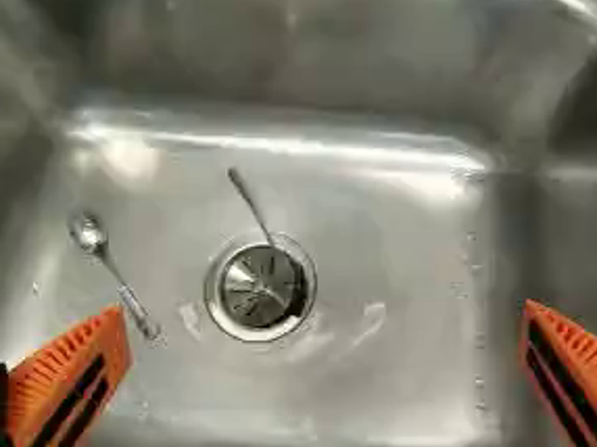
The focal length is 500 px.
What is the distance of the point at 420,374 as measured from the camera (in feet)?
1.536

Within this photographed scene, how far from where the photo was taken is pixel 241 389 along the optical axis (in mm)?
483

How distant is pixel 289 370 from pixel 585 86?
14.03 inches

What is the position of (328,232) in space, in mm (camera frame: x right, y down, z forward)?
(32, 9, 524)

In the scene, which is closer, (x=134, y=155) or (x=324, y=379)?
(x=324, y=379)

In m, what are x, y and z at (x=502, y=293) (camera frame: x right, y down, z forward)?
(0.193, 0.066, 0.468)

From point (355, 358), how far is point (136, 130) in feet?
1.097

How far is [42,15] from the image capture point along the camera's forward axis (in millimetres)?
443

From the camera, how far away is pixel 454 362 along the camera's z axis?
46.6 centimetres

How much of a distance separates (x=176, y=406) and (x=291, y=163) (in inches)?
10.47

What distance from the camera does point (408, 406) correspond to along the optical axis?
1.509 feet

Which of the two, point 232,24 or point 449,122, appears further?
point 449,122

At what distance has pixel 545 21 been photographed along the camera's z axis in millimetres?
367

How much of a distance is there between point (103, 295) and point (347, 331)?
0.248 metres

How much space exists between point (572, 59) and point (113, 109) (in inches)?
17.57

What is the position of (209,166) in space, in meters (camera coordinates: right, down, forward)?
(-0.097, -0.064, 0.548)

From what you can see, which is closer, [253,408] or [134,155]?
[253,408]

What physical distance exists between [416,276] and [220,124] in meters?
0.263

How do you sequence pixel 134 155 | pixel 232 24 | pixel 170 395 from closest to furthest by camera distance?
pixel 232 24
pixel 170 395
pixel 134 155

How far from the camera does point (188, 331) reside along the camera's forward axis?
0.505m

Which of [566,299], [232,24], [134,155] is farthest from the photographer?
[134,155]

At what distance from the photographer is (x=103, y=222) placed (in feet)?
1.759

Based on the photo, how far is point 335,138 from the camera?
0.535m
